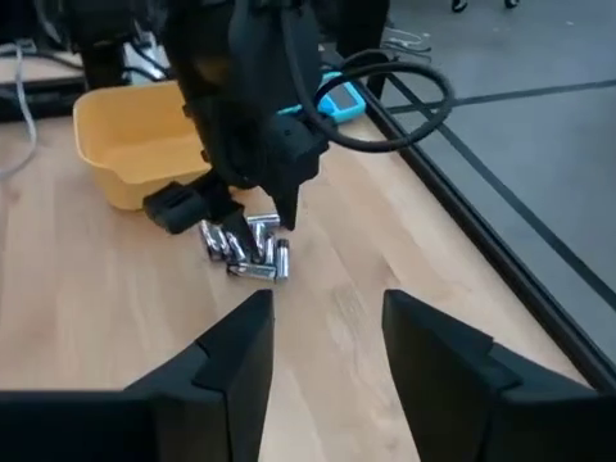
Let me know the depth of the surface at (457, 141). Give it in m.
I'd say 2.016 m.
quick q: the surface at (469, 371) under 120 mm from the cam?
yes
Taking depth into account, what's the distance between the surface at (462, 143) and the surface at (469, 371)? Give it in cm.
I'd say 211.6 cm.
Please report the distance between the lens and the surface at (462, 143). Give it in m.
It's 2.011 m away.
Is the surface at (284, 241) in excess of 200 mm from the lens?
yes
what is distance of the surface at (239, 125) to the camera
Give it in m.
About 0.297 m.
